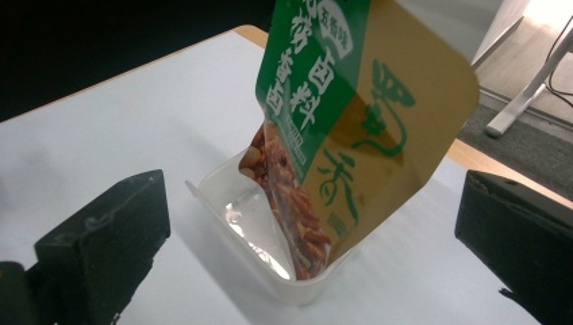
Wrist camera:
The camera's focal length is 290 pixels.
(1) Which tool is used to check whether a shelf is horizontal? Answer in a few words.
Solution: A spirit level
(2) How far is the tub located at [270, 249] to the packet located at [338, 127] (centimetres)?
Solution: 16.4 cm
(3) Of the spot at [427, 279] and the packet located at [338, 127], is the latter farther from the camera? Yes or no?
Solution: no
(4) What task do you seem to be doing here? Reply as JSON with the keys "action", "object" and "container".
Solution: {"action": "placing in or taking out", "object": "food packet", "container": "white tub"}
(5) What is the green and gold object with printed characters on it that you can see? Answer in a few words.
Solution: A food packet
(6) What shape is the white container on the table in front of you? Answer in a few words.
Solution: Roughly rectangular, with rounded corners
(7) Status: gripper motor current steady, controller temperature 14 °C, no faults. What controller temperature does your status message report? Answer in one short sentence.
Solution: The controller temperature is 14 °C.
